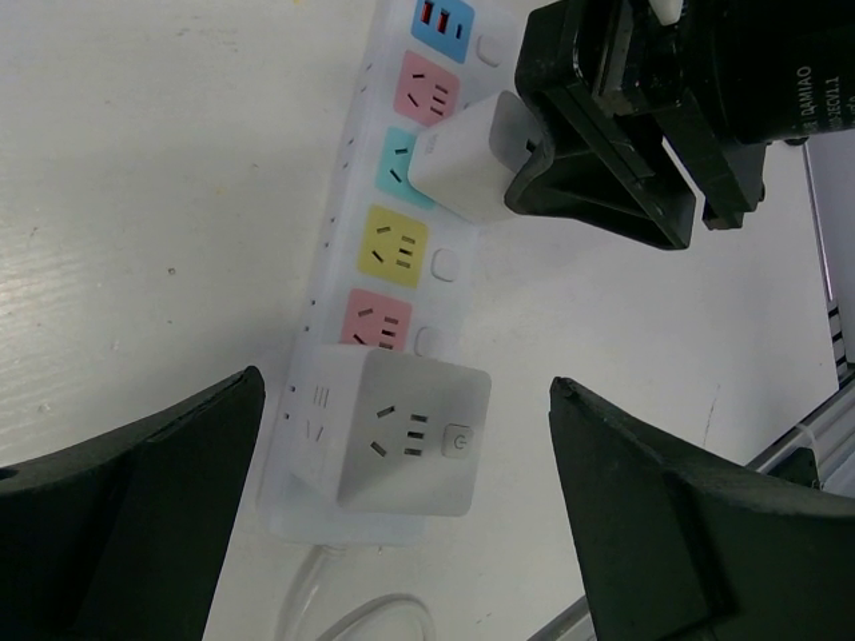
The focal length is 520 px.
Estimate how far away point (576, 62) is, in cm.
11.2
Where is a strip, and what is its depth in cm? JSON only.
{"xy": [402, 249], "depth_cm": 26.2}
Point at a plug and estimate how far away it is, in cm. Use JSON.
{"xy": [461, 163], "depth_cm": 22.1}
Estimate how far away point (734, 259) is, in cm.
46.4
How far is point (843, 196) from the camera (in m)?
0.576
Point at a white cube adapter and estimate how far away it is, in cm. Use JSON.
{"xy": [402, 433], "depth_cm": 19.6}
